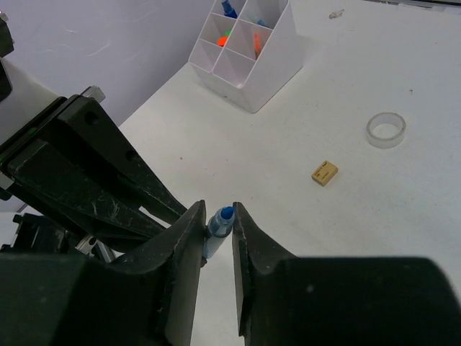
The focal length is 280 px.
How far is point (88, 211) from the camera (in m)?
0.161
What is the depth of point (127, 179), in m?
0.182
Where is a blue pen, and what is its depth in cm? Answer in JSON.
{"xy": [229, 12], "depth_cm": 54.6}
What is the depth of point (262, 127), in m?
0.513
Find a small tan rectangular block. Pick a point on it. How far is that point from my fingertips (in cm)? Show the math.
Where the fingertips would meet: pixel (218, 208), depth ≈ 14.9 cm
Small tan rectangular block: pixel (325, 172), depth ≈ 40.5 cm
Ahead = object depth - fingertip depth = 40.5 - 14.9 = 25.6 cm
Right of the fingertips ≈ 14.3 cm
Down from the fingertips ≈ -2.3 cm
Distance = √(ahead² + right² + down²) = √(25.6² + 14.3² + (-2.3)²) = 29.4 cm
